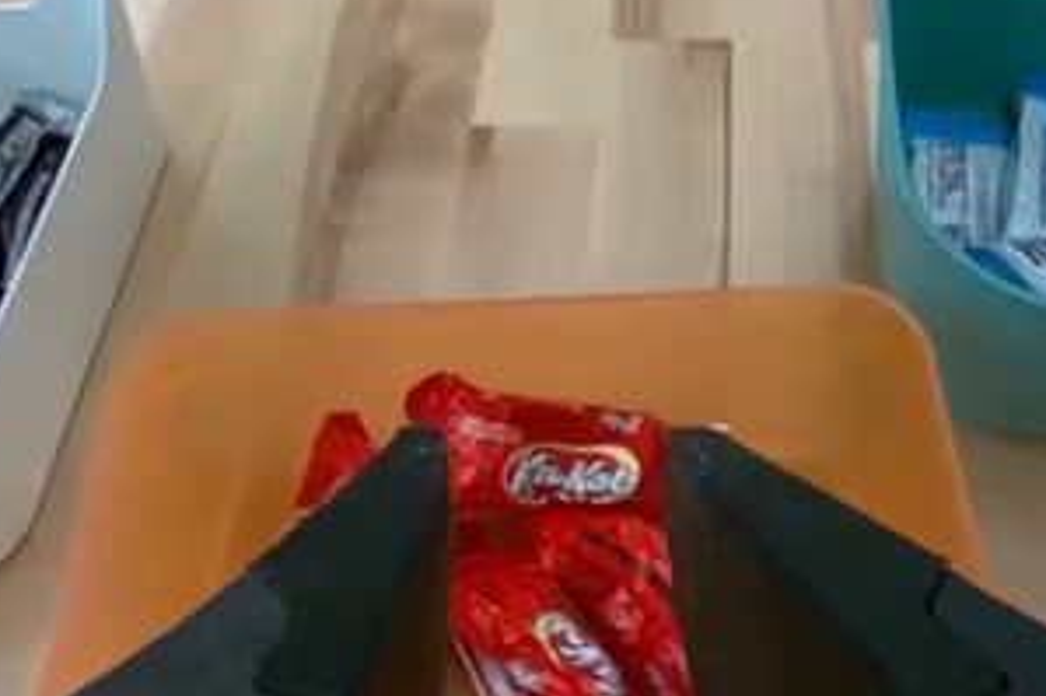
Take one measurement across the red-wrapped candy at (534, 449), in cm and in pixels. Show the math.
Real size ≈ 2.6 cm
Opposite edges: (529, 508), (540, 400)
Size in pixels = sqrt((540 - 529)^2 + (508 - 400)^2) = 109 px
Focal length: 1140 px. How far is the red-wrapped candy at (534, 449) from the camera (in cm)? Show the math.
Distance = focal length * real size / size in pixels = 1140 * 2.6 / 109 = 27.2 cm
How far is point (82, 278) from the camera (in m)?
0.34
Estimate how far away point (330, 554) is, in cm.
7.7
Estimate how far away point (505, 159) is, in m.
0.38
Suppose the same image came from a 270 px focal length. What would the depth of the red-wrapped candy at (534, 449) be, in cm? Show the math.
Distance = focal length * real size / size in pixels = 270 * 2.6 / 109 = 6.4 cm
